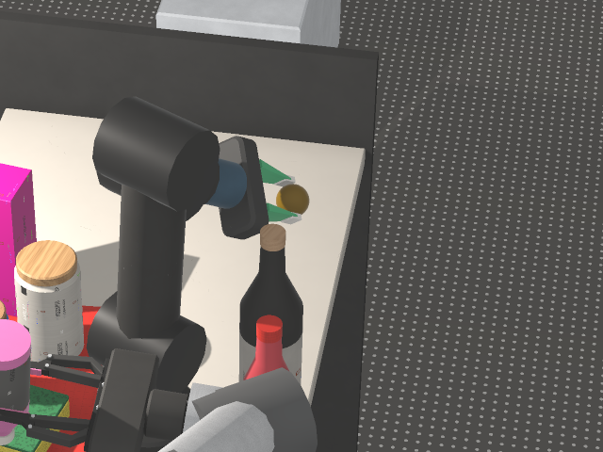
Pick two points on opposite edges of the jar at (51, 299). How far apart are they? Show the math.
Real span ≈ 8.1 cm
Endpoints: (16, 302), (81, 297)
Span in the image = √((81 − 16)² + (302 − 297)²) = 65 px
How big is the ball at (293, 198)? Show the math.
Real span ≈ 4.2 cm
Endpoints: (277, 194), (309, 202)
Span in the image = √((309 − 277)² + (202 − 194)²) = 33 px
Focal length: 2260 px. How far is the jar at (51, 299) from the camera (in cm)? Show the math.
Distance from the camera = focal length × real span / span in the image = 2260 × 8.1 / 65 = 281.6 cm
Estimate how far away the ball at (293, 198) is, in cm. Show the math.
Distance from the camera = focal length × real span / span in the image = 2260 × 4.2 / 33 = 287.6 cm
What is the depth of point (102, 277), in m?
3.016
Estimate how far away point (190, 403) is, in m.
2.482
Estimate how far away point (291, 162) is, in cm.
321.9
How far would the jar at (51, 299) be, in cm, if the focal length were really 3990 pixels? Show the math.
Distance from the camera = focal length × real span / span in the image = 3990 × 8.1 / 65 = 497.2 cm
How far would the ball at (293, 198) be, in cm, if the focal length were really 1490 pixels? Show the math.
Distance from the camera = focal length × real span / span in the image = 1490 × 4.2 / 33 = 189.6 cm
